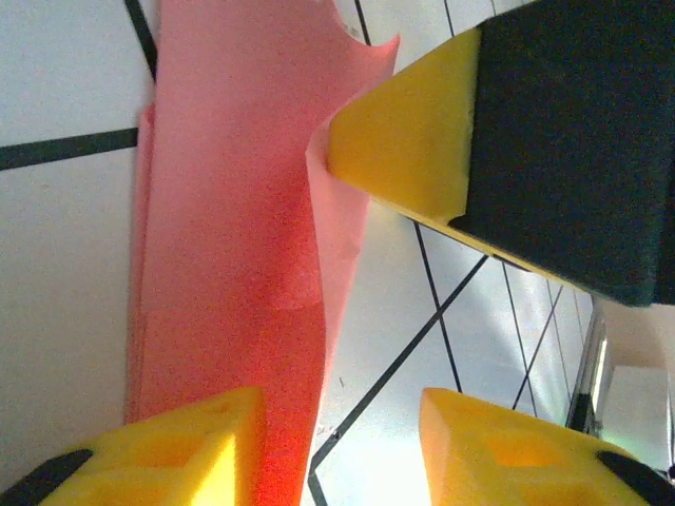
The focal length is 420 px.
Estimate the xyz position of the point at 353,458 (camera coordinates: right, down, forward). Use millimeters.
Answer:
(6, 67, 138)

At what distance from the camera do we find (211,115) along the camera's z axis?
0.107 meters

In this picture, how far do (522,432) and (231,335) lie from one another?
2.68 inches

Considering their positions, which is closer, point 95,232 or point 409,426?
point 95,232

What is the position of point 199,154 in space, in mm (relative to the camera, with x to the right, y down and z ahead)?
(-34, -25, 103)

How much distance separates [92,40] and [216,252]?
0.170 ft

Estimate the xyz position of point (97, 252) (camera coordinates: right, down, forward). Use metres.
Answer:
(-0.047, -0.001, 0.083)

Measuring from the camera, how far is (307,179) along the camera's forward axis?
0.132m

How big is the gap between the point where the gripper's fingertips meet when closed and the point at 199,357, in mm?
35

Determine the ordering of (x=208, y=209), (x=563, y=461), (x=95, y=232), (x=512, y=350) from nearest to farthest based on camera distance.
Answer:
1. (x=563, y=461)
2. (x=95, y=232)
3. (x=208, y=209)
4. (x=512, y=350)

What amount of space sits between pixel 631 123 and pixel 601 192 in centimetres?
1.1

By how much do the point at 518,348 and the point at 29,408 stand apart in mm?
278

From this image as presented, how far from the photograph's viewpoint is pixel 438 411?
78 millimetres

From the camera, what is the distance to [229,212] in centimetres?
10.8

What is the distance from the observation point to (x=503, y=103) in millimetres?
71

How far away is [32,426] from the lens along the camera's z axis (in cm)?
7.2

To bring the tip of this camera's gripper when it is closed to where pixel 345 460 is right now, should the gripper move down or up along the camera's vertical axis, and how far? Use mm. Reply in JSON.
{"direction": "down", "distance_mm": 32}

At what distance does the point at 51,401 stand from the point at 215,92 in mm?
79

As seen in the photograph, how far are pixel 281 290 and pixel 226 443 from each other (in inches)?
2.24

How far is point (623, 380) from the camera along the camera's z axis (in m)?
0.546

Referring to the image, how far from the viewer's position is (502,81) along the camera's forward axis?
0.071m

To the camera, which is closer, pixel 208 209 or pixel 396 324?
pixel 208 209

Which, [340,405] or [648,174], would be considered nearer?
[648,174]

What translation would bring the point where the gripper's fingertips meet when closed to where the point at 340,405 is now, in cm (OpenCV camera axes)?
(0.0, 1.4, 4.2)

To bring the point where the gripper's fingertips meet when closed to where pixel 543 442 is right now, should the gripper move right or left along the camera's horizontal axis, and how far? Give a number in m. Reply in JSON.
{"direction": "right", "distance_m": 0.033}

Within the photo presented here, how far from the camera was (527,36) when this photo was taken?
69mm

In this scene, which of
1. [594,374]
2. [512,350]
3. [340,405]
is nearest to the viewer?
[340,405]
